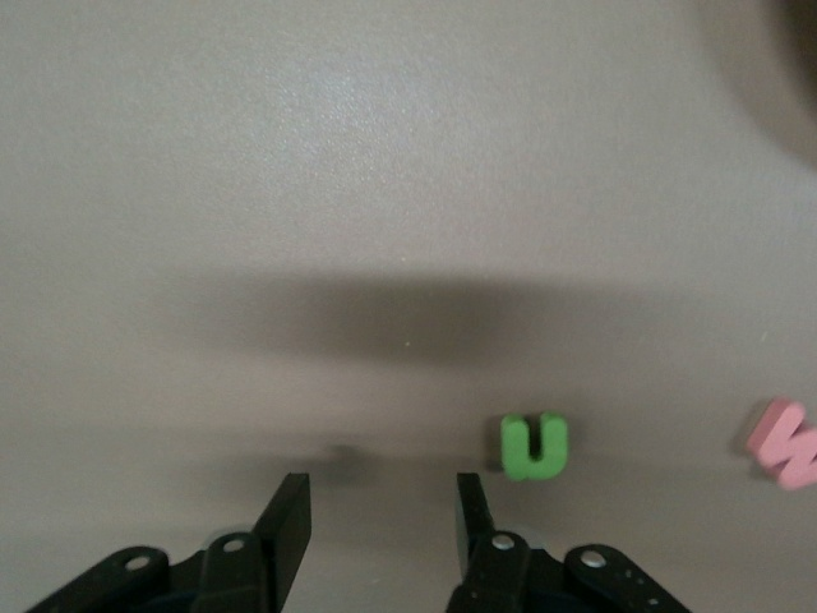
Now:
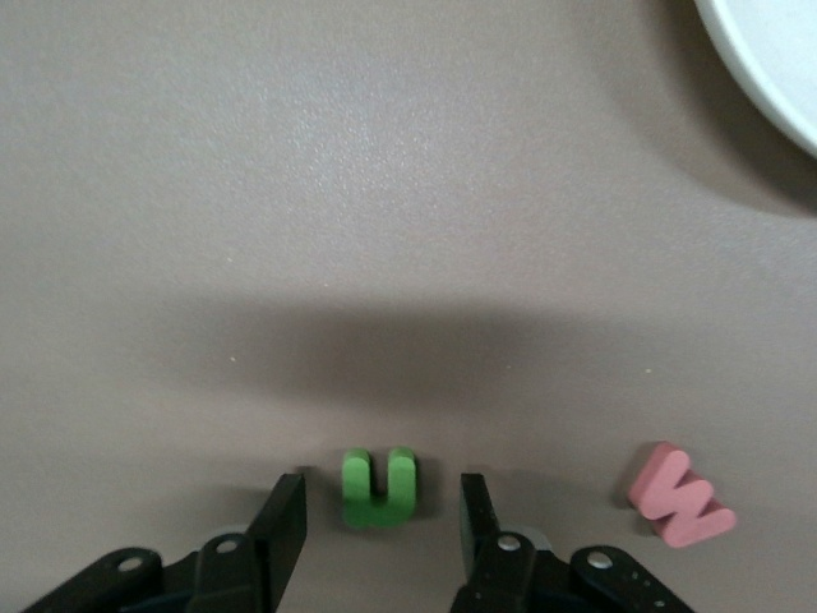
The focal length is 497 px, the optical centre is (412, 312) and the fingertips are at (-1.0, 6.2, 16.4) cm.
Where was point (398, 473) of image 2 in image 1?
[554, 433]
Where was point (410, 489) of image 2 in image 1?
[564, 446]
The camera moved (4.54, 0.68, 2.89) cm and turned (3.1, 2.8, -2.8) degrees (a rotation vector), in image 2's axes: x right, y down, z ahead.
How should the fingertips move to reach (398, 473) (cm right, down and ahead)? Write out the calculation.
Match in image 1: (554, 433)
Lens distortion: small
With the camera's turn undone = (554, 433) rotated by (-3.1, -2.8, 2.8) degrees = (523, 466)
Disparity in x = 523 − 398 = 125 px
Pixels from centre = 523 − 412 = 111 px
Depth = (focal length × move right − pixels from centre × move ahead) / disparity = (497 × 4.54 − 111 × 2.89) / 125 = (2256.38 − 320.79) / 125 = 1935.59 / 125 = 15.5 cm
Right of the camera = (x − centre x) × depth / focal length = (398 − 412) × 15.5 / 497 = -0.4 cm
Down from the camera = (y − centre y) × depth / focal length = (473 − 312) × 15.5 / 497 = 5.0 cm
Offset = (right, down, depth) − fingertips = (-0.4, 5.0, 15.5) − (-1.0, 6.2, 16.4) = (0.6, -1.2, -0.9) cm
Between the fingers? maybe
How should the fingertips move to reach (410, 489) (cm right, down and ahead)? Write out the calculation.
Match in image 1: (564, 446)
Lens distortion: small
With the camera's turn undone = (564, 446) rotated by (-3.1, -2.8, 2.8) degrees = (533, 480)
Disparity in x = 533 − 410 = 123 px
Pixels from centre = 533 − 412 = 121 px
Depth = (focal length × move right − pixels from centre × move ahead) / disparity = (497 × 4.54 − 121 × 2.89) / 123 = (2256.38 − 349.69) / 123 = 1906.69 / 123 = 15.5 cm
Right of the camera = (x − centre x) × depth / focal length = (410 − 412) × 15.5 / 497 = -0.1 cm
Down from the camera = (y − centre y) × depth / focal length = (489 − 312) × 15.5 / 497 = 5.5 cm
Offset = (right, down, depth) − fingertips = (-0.1, 5.5, 15.5) − (-1.0, 6.2, 16.4) = (0.9, -0.7, -0.9) cm
Between the fingers? yes
